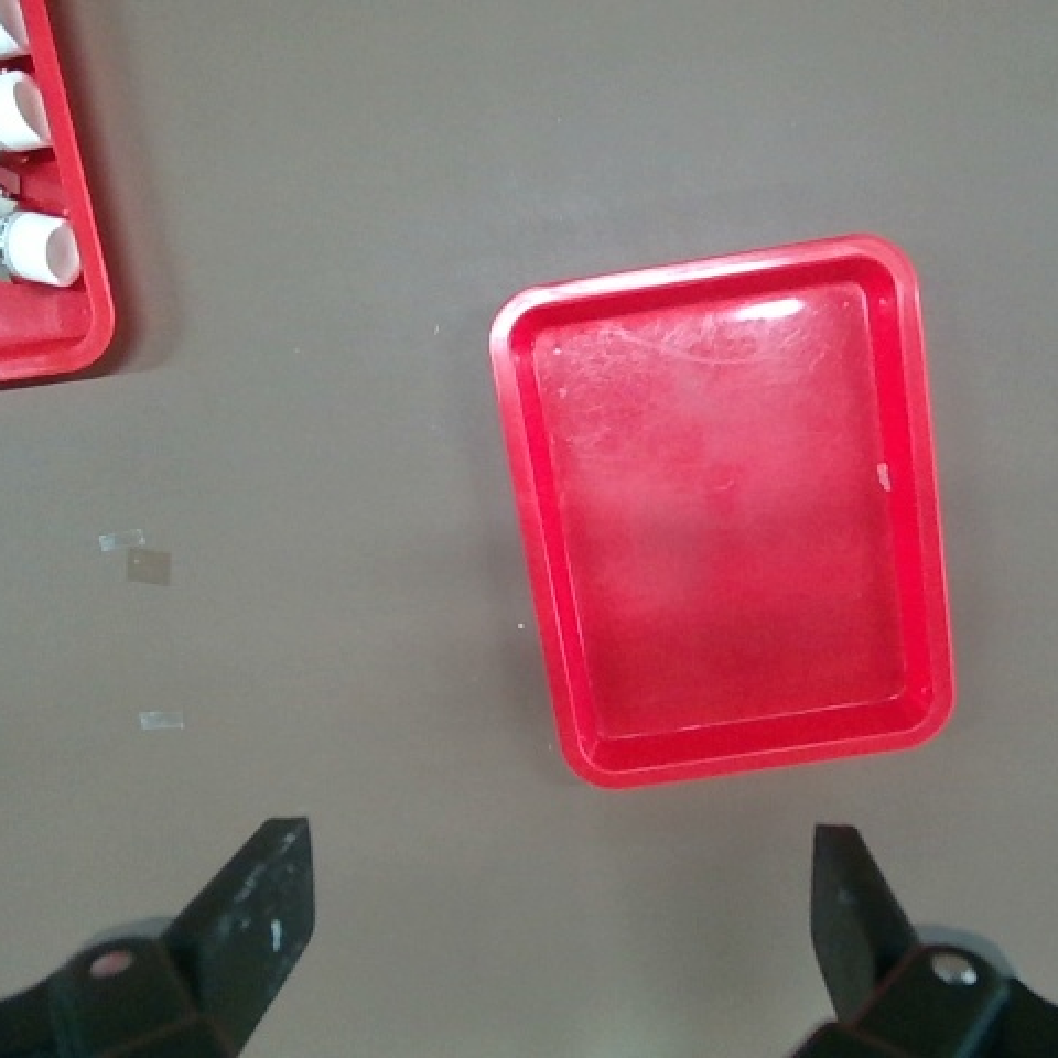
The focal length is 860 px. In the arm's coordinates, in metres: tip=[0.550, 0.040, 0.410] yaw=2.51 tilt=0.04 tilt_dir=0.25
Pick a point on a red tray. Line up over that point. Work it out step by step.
Red tray: at (717, 419)
Spot straight below the gripper: (621, 530)
Error right in the picture ≈ 0.063 m
Error up in the picture ≈ 0.072 m
Picture right, in the arm's axes = (cos(yaw), sin(yaw)) = (cos(2.51), sin(2.51)) = (-0.807, 0.590)
Picture up, in the arm's axes = (-sin(yaw), cos(yaw)) = (-0.590, -0.807)
Move = error right × picture right + error up × picture up = 0.063 × (-0.807, 0.590) + 0.072 × (-0.590, -0.807) = (-0.093, -0.021) m
Goal = tip + move = (0.550, 0.040) + (-0.093, -0.021) = (0.457, 0.019) m
Distance to move = √((-0.093)² + (-0.021)²) = 0.095 m
Lined up to begin with (within 0.02 m)? 0.095 ≥ 0.02, so no
